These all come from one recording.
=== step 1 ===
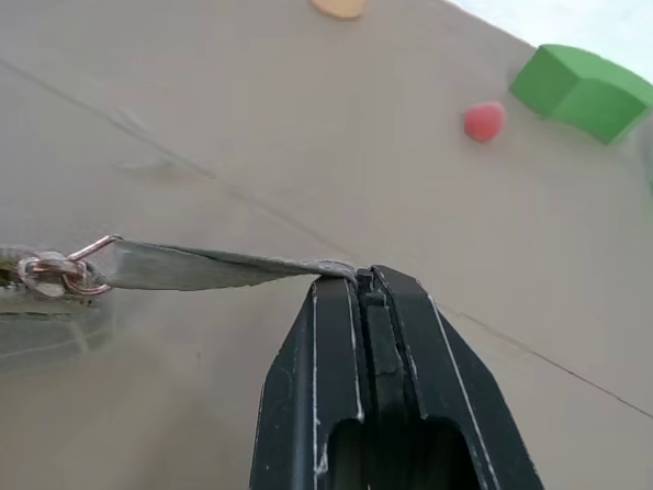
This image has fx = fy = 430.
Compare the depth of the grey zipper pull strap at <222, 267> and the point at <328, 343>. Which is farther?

The grey zipper pull strap at <222, 267>

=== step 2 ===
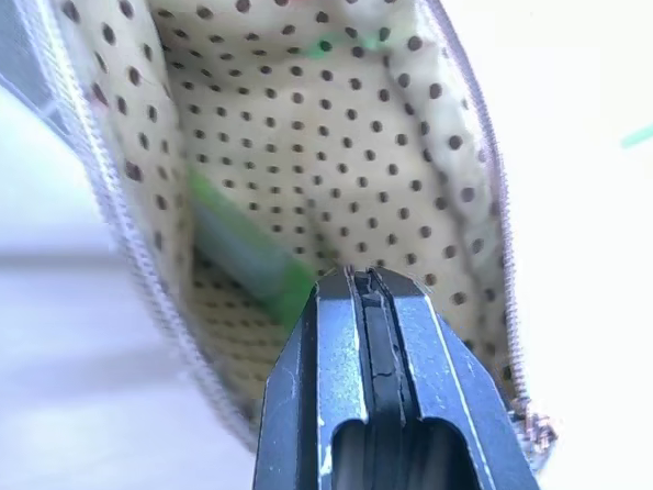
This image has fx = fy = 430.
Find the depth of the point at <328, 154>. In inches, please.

5.9 inches

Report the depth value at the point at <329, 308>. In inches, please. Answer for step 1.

2.9 inches

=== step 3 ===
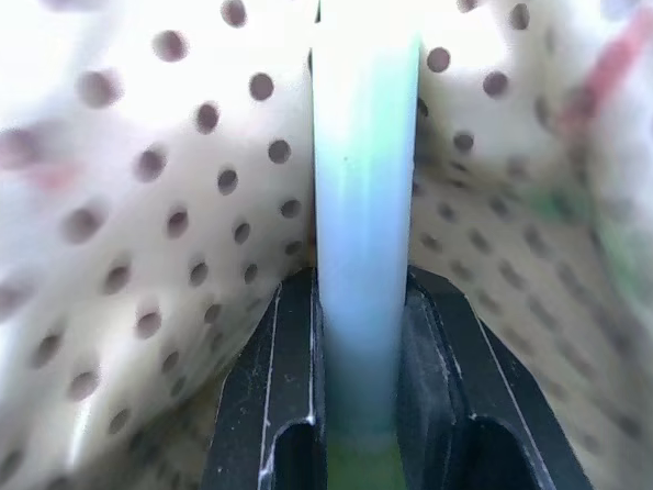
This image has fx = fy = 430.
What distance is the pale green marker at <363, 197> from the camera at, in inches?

2.7 inches

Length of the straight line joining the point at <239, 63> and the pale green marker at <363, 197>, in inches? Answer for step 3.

1.1 inches

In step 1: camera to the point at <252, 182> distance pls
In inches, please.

10.1 inches

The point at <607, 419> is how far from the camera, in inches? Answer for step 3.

3.7 inches

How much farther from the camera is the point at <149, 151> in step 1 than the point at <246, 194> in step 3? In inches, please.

6.9 inches

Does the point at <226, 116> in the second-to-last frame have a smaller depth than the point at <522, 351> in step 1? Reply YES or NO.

YES

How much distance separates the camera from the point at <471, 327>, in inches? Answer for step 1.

9.6 inches

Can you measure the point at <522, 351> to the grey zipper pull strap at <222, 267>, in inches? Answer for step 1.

8.3 inches

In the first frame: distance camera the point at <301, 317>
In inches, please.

3.0 inches

